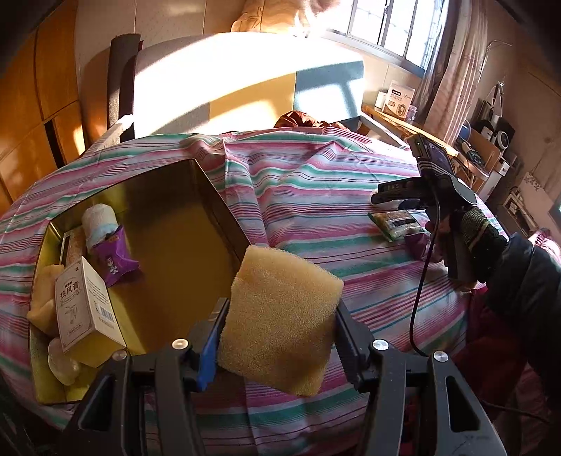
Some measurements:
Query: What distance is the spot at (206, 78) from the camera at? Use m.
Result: 0.685 m
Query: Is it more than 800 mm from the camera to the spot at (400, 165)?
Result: No
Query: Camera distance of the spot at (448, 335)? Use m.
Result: 0.204 m
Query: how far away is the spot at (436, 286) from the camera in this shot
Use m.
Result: 0.259 m
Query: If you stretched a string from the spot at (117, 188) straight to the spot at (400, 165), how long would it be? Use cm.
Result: 68.3 cm
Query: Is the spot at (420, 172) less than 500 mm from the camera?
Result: Yes
